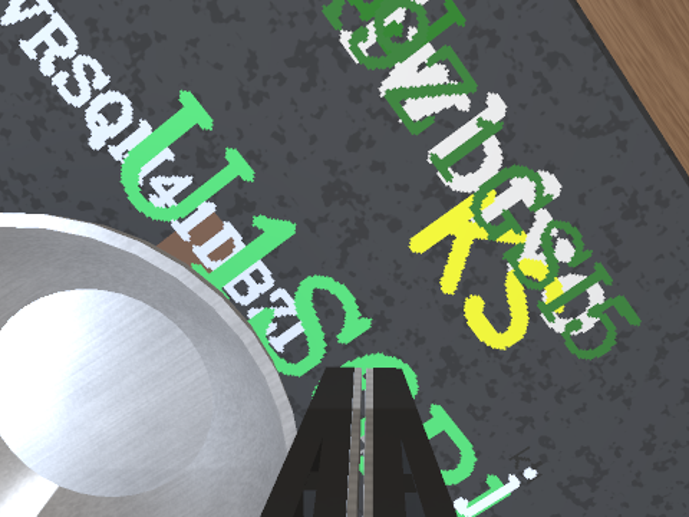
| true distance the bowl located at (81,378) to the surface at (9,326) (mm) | 23 |
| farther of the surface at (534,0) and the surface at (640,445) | surface at (640,445) |
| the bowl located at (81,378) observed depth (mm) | 199 |
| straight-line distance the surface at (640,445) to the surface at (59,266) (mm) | 164 |
